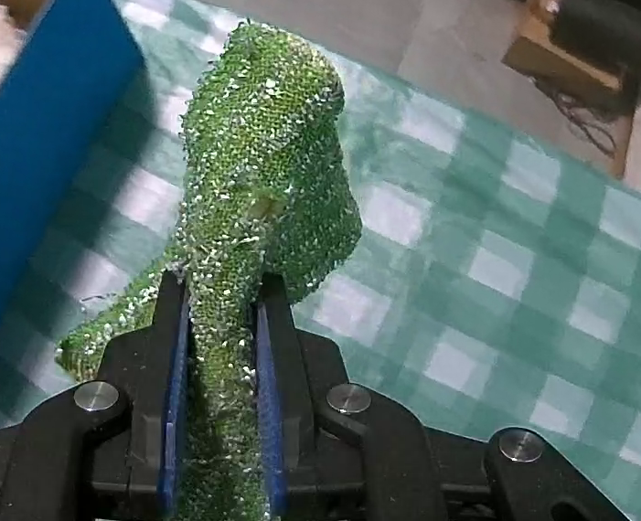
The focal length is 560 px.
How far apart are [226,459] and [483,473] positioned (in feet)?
0.18

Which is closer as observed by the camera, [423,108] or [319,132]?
[319,132]

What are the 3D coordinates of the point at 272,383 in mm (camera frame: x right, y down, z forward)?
(-7, 20, 88)

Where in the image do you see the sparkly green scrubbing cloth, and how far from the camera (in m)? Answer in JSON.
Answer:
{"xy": [272, 153], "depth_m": 0.110}

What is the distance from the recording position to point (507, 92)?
1.08 metres

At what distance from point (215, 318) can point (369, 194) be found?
0.22 m

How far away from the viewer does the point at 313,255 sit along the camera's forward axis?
12.7cm

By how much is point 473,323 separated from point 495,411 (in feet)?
0.17

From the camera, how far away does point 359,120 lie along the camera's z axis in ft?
1.07

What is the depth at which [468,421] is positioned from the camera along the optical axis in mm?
298

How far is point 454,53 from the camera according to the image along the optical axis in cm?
109.7

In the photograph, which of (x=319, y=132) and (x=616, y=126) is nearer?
(x=319, y=132)

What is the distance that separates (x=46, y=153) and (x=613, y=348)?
0.35 m

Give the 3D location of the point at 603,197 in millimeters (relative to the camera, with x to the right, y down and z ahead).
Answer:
(177, -30, 318)

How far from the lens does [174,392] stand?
84mm

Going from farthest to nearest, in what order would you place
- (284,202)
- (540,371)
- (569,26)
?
1. (569,26)
2. (540,371)
3. (284,202)

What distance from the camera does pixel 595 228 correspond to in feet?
1.03

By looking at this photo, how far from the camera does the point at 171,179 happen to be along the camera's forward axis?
32.2 cm
